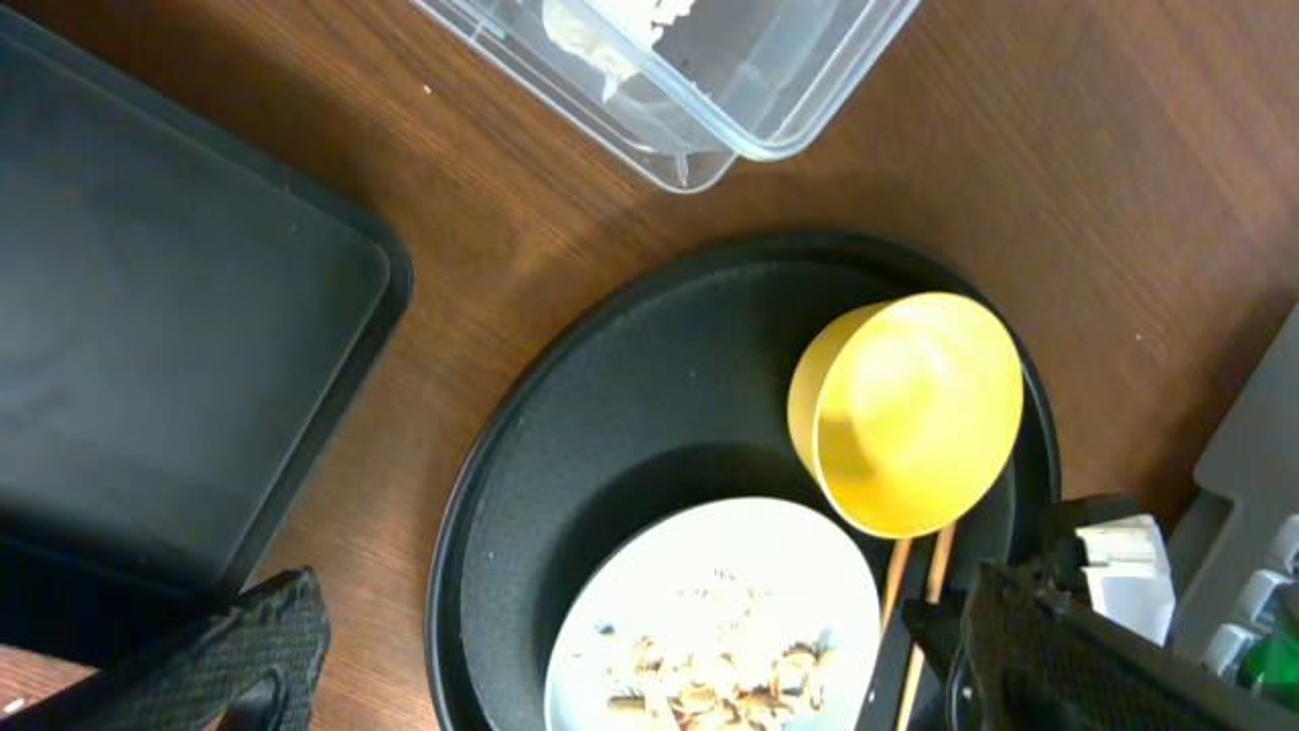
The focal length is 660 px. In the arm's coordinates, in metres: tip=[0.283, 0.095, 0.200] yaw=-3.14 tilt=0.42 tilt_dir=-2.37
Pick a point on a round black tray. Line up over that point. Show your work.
Round black tray: pixel (634, 433)
Going straight down, the gripper lands at: (503, 365)
Offset right in the picture ≈ 0.062 m
Offset up in the picture ≈ -0.035 m
Picture right, in the arm's axes = (cos(yaw), sin(yaw)) = (cos(-3.14), sin(-3.14)) = (-1.000, -0.002)
Picture up, in the arm's axes = (-sin(yaw), cos(yaw)) = (0.002, -1.000)
Move = offset right * picture right + offset up * picture up = 0.062 * (-1.000, -0.002) + (-0.035) * (0.002, -1.000) = (-0.062, 0.035) m
Goal = tip + move = (0.283, 0.095) + (-0.062, 0.035) = (0.221, 0.130) m
Distance to move = sqrt((-0.062)^2 + 0.035^2) = 0.071 m
Lined up before moving (within 0.02 m)? 0.071 >= 0.02, so no
